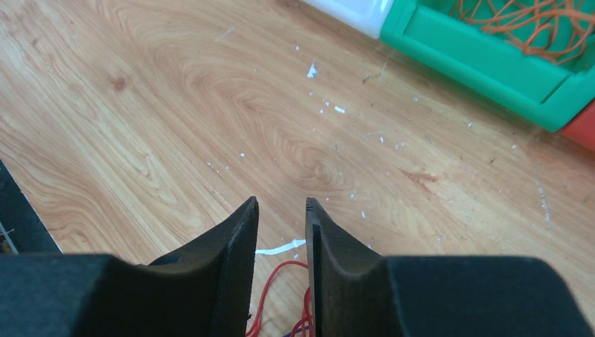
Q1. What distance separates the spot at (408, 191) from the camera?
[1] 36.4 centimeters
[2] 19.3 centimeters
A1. 2

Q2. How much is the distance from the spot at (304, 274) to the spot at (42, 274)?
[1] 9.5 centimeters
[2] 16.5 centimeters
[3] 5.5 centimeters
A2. 2

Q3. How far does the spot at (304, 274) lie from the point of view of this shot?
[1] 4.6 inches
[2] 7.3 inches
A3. 2

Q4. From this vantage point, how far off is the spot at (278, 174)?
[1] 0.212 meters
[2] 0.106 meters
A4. 1

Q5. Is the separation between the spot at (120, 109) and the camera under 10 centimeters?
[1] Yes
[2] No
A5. 2

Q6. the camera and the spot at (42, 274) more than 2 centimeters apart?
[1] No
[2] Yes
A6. 2

